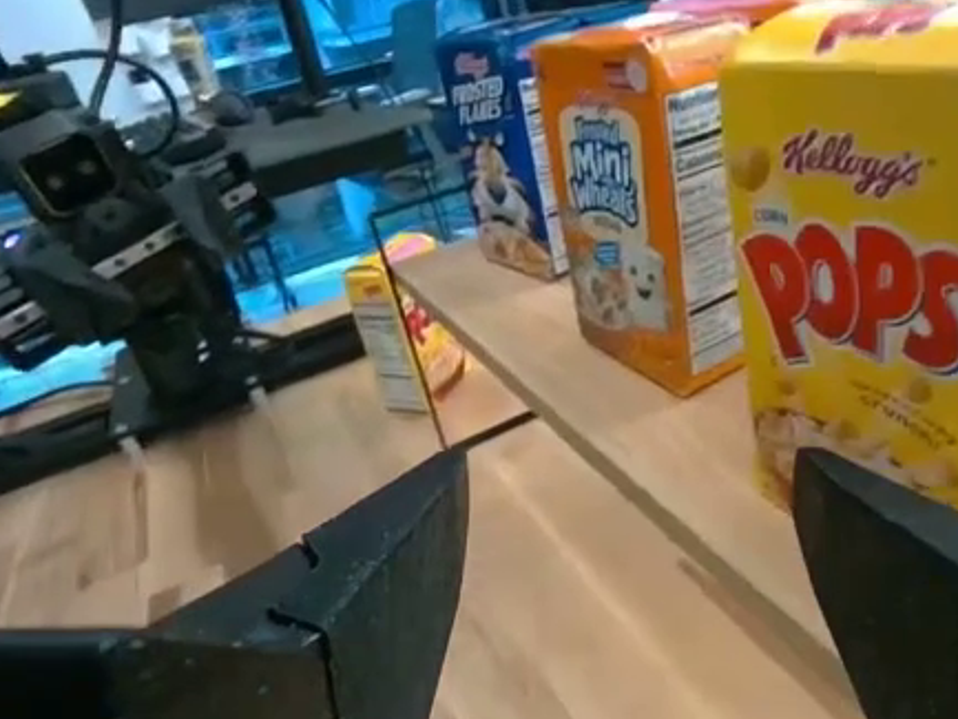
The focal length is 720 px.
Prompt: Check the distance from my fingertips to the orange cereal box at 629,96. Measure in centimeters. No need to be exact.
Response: Roughly 15 cm

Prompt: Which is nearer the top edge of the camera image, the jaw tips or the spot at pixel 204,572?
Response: The jaw tips

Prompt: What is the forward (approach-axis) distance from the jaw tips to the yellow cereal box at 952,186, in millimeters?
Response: Roughly 28 mm

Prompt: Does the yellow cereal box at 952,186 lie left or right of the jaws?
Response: Right

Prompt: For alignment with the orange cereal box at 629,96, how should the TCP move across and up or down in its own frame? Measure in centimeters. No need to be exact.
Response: 1 cm to the right, 5 cm up

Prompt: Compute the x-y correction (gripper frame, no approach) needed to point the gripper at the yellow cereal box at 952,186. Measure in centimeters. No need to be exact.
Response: 5 cm to the right, 4 cm up

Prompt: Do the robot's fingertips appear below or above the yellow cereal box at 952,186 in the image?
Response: Below

